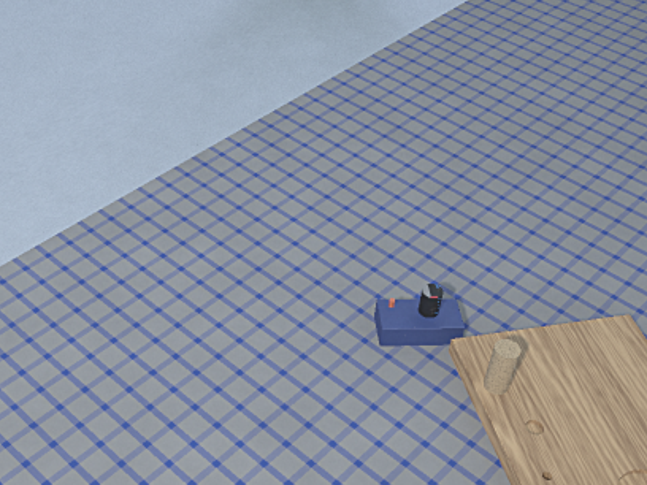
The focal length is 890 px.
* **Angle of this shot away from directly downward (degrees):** 49
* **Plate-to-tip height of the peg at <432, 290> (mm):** 24
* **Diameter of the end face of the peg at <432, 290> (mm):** 18
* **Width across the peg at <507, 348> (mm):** 20
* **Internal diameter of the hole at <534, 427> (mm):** 14
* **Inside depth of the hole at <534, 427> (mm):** 5
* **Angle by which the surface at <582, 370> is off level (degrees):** 0
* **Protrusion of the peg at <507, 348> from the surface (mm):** 44
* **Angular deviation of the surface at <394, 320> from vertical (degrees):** 88
